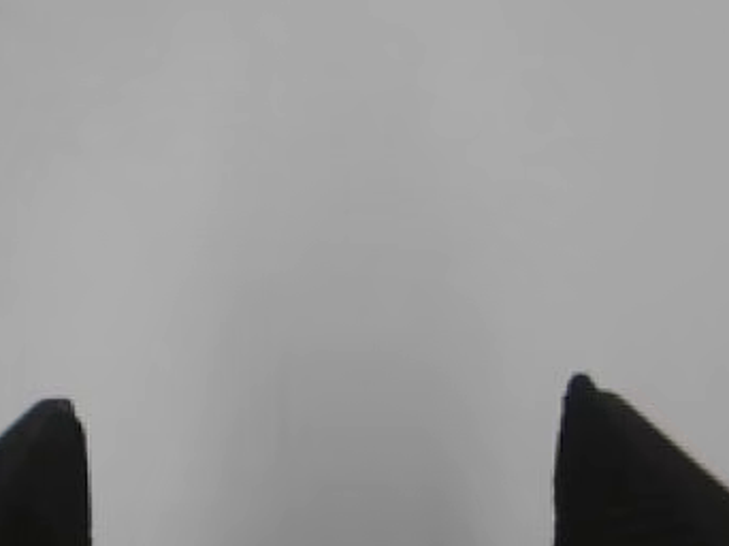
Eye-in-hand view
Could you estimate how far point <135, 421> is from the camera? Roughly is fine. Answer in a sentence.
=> The range from the camera to point <135, 421> is 357 mm.
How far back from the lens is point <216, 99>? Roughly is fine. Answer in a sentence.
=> The estimated depth of point <216, 99> from the camera is 442 mm.
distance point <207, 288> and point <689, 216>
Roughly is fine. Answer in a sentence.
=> The direct distance between point <207, 288> and point <689, 216> works out to 199 mm.
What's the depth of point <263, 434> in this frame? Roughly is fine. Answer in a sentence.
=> Looking through the camera, point <263, 434> is about 360 mm away.
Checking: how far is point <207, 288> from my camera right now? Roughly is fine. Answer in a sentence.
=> The distance between the camera and point <207, 288> comes out to 390 mm.
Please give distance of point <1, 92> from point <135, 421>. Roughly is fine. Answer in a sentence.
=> The straight-line distance between point <1, 92> and point <135, 421> is 163 mm.
